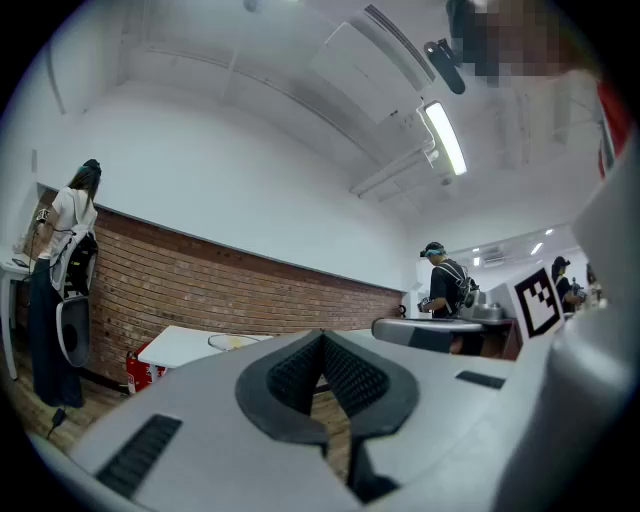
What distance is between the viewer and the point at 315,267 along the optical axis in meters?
1.619

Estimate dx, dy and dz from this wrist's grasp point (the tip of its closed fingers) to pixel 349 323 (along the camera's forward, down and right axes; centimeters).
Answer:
(183.4, 86.3, 38.9)

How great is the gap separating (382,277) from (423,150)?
1.936 metres

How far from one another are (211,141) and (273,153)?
71.1 centimetres

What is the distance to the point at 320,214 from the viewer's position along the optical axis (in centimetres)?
182.4

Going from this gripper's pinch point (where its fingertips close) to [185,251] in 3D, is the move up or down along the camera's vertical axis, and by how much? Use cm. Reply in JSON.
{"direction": "up", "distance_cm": 9.3}

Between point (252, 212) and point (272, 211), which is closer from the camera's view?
point (252, 212)

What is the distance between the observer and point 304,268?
1691 mm

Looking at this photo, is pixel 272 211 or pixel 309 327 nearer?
pixel 272 211

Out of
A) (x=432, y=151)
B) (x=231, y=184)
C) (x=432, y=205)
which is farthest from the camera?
(x=432, y=205)

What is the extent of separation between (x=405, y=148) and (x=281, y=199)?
6.920 ft

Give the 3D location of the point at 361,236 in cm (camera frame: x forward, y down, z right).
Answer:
(224.1, -29.9, 62.4)

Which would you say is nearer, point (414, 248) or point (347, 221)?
point (347, 221)

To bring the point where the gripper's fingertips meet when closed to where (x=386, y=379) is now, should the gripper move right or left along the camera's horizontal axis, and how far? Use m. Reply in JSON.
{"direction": "right", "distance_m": 0.019}

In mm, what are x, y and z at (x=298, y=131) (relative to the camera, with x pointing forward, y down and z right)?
(1771, -1757, -306)

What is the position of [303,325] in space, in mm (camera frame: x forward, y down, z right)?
(1543, 747, -181)

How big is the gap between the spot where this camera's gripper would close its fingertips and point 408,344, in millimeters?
81

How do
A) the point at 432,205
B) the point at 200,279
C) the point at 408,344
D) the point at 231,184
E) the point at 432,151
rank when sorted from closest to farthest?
the point at 408,344
the point at 200,279
the point at 231,184
the point at 432,151
the point at 432,205

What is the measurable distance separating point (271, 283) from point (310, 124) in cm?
210.5

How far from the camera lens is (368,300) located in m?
2.277

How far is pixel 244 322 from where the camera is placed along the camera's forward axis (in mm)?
1200

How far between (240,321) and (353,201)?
2.207 m

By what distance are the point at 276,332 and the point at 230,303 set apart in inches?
20.39

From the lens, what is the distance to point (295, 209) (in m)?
1.612

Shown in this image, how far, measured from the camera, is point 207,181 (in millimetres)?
1091

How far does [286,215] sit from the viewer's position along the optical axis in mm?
1527

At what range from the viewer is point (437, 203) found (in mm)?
2934
